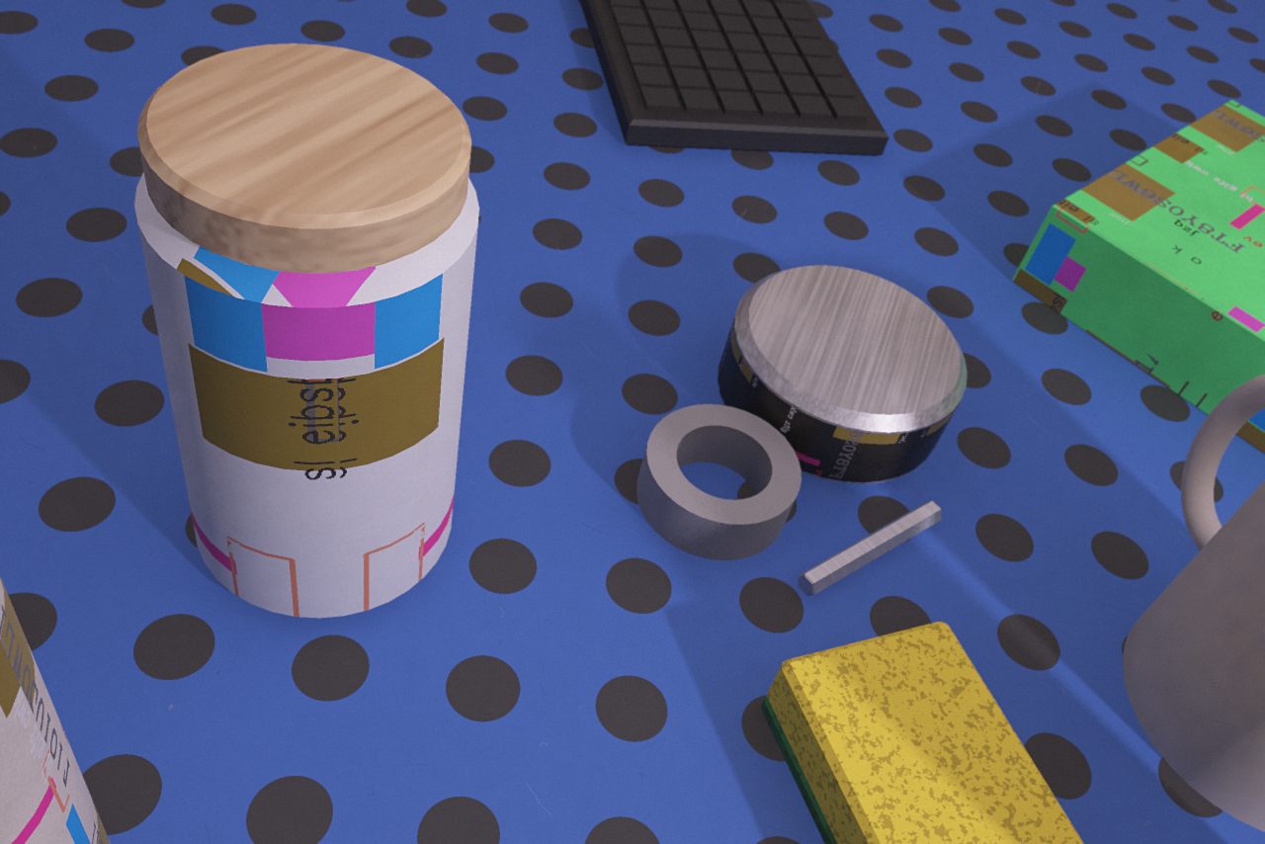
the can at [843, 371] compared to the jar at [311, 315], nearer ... the jar
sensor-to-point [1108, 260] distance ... 45 centimeters
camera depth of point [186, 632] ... 31 centimeters
